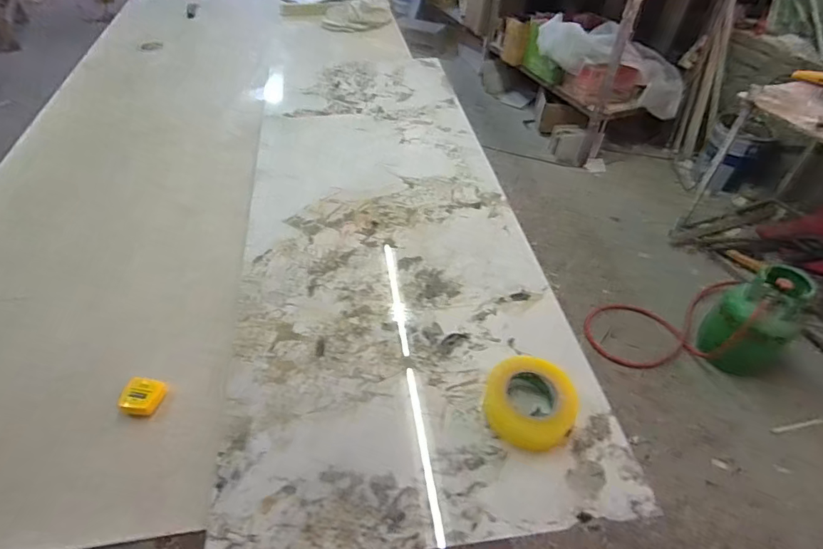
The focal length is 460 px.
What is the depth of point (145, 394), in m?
0.719
